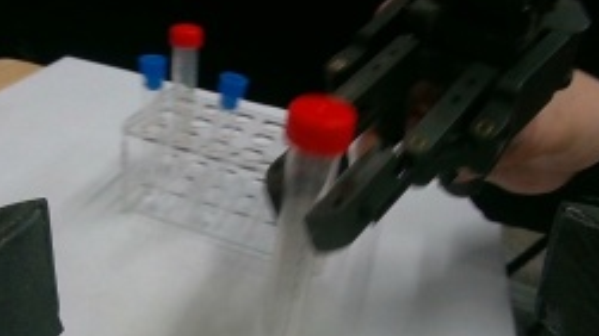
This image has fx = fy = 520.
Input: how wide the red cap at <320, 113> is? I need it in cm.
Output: ~2.1 cm.
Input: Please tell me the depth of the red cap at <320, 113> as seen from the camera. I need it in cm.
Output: ~16.0 cm.
